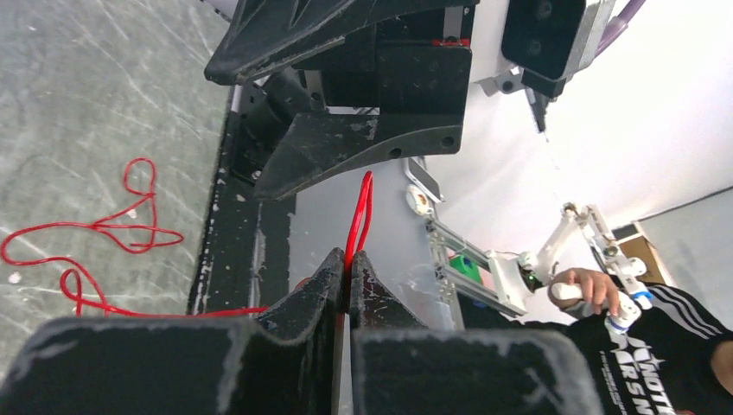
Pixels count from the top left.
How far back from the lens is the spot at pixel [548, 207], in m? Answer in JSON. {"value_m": 1.827}
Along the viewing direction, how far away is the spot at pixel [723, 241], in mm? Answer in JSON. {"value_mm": 2084}
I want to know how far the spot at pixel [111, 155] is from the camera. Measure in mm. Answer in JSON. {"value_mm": 382}
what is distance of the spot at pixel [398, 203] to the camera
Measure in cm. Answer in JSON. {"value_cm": 81.6}
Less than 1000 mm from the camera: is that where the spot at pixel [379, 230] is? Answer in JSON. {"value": true}
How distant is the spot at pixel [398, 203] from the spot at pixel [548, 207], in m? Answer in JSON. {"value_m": 1.307}
